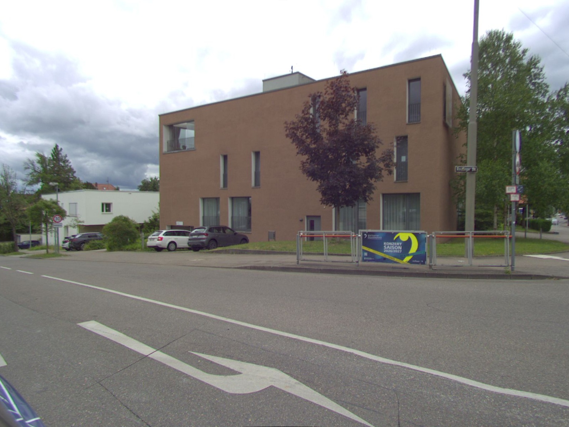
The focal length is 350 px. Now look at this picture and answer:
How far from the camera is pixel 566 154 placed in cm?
1818

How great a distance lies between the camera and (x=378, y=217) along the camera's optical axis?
826 inches

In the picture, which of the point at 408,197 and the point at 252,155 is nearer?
the point at 408,197

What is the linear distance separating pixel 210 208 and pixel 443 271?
22.3 m

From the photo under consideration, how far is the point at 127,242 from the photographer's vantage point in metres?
30.7

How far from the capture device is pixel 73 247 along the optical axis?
34.0 metres

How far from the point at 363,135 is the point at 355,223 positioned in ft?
25.7

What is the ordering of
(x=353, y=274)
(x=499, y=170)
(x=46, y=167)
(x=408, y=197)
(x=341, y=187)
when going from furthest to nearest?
(x=46, y=167) > (x=408, y=197) > (x=499, y=170) > (x=341, y=187) > (x=353, y=274)

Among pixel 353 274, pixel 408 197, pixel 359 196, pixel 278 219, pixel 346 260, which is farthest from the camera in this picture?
pixel 278 219

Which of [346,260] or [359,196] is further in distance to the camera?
[359,196]

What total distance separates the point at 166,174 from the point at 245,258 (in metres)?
18.1

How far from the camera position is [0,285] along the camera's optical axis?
1077 centimetres

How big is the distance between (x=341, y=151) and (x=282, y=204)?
313 inches

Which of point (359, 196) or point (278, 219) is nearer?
point (359, 196)

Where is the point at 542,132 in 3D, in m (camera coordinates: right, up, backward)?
(14.56, 4.44, -19.98)

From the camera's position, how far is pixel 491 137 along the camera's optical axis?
1950cm

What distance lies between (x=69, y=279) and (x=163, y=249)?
44.0 ft

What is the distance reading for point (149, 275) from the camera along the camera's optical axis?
1194cm

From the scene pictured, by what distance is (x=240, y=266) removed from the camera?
13070 millimetres

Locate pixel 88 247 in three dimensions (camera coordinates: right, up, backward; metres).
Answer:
(-18.80, -3.11, -34.02)

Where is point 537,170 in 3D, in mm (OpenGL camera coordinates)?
(12836, 2095, -17962)

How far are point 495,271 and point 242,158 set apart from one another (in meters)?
20.0

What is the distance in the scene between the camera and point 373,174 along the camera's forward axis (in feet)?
52.1
